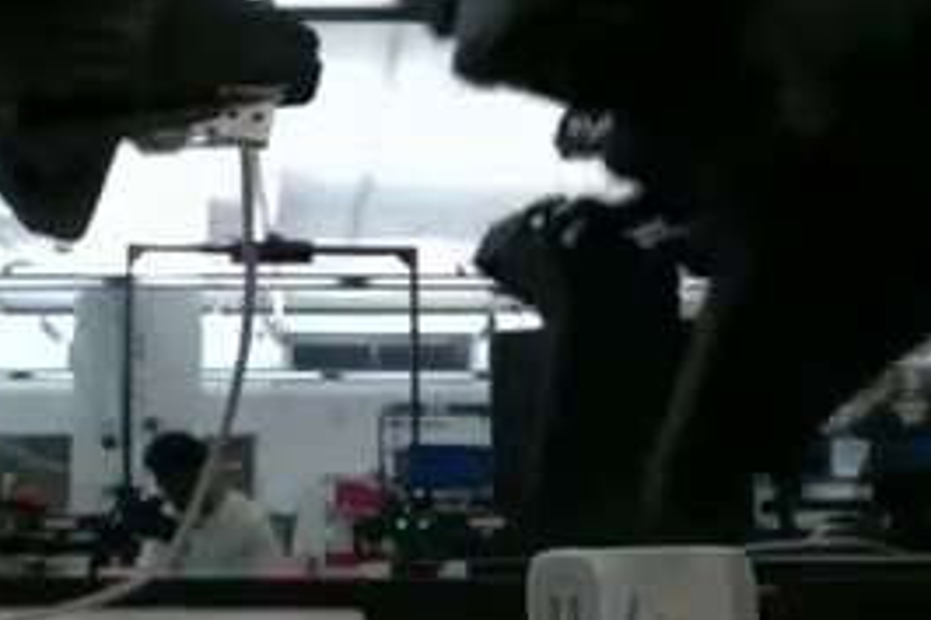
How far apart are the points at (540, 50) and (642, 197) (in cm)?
4.8
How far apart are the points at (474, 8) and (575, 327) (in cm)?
8.1
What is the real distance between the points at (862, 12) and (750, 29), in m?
0.043
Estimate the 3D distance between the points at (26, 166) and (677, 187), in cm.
18.9
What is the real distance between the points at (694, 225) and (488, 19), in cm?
7.3
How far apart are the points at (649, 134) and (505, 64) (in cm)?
4.0
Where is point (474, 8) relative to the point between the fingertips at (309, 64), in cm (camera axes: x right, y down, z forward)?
3.8, -1.0, -0.8
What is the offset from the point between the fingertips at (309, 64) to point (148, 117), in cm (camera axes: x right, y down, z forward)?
-4.0, 1.0, 0.9
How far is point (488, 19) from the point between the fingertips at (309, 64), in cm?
4.4
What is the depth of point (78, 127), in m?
0.286
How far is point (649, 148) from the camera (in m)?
0.284
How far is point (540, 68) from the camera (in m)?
0.272
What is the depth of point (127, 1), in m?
0.264
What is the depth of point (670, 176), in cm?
27.3
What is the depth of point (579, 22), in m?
0.249
